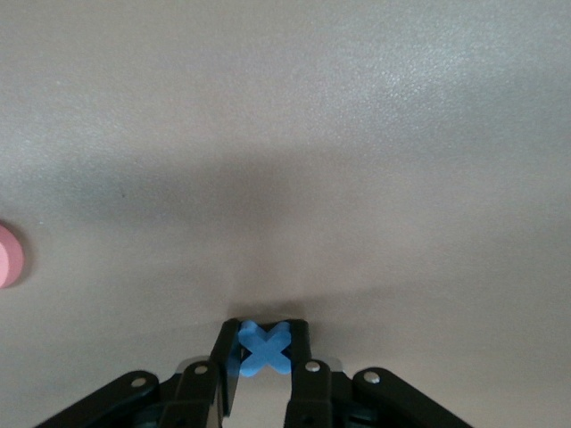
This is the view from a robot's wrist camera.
| depth at pixel (400, 68) | 5.2 in |
| depth of pixel (556, 193) | 5.6 in |
| pixel (95, 231) depth from viewpoint | 5.8 in |
